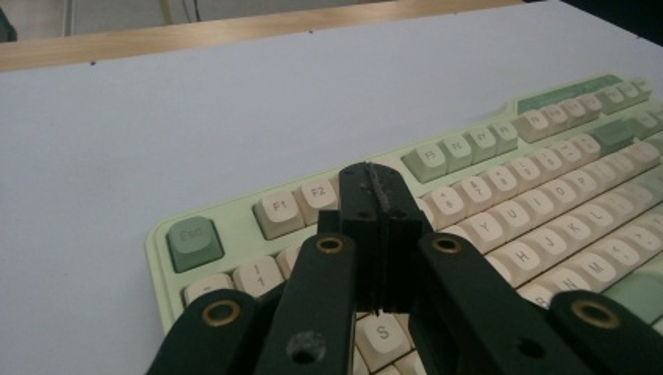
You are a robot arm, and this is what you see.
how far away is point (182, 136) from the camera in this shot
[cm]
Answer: 22.7 centimeters
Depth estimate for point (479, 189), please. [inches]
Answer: 6.7 inches
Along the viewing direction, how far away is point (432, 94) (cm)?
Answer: 29.0 centimeters
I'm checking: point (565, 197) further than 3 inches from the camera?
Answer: yes
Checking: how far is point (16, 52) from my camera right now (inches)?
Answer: 11.8 inches
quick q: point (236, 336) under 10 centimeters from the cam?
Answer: yes
